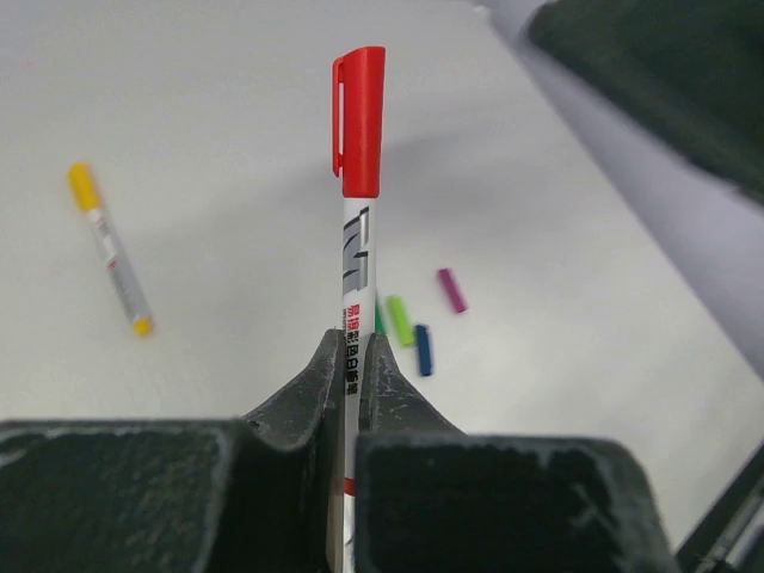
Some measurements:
Within the frame, could more equal-width items be lined up side by side to the left of the yellow cap seen at (x=84, y=188) than to its right? Answer: no
Trading the positions of the red cap seen at (x=359, y=68) and the yellow cap seen at (x=84, y=188), which of them, the red cap seen at (x=359, y=68) or the yellow cap seen at (x=84, y=188), moves to the right? Answer: the yellow cap
